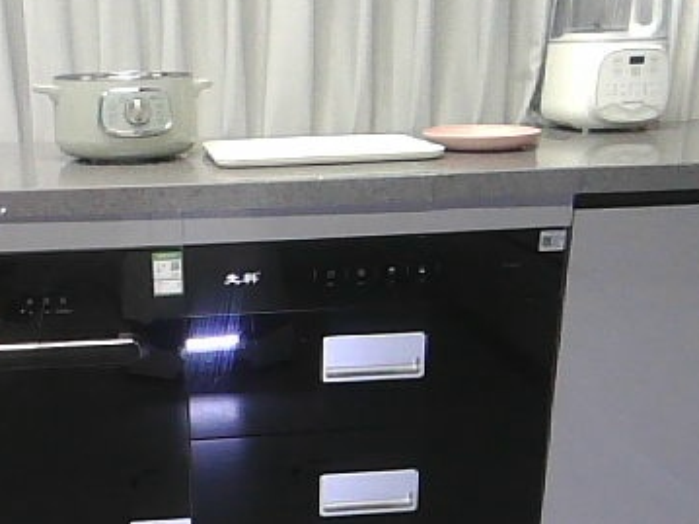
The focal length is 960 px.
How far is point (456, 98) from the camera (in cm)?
207.6
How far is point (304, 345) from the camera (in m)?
1.49
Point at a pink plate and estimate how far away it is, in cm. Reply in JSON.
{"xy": [499, 141], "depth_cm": 172.1}
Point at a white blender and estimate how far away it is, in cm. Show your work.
Position in the image: (608, 63)
Edge pixels: (549, 41), (665, 43)
Size in pixels = sqrt((665 - 549)**2 + (43 - 41)**2) = 116 px
Actual size ~ 21.3 cm
Distance = focal length * actual size / size in pixels = 960 * 21.3 / 116 = 176.3 cm
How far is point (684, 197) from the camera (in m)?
1.45
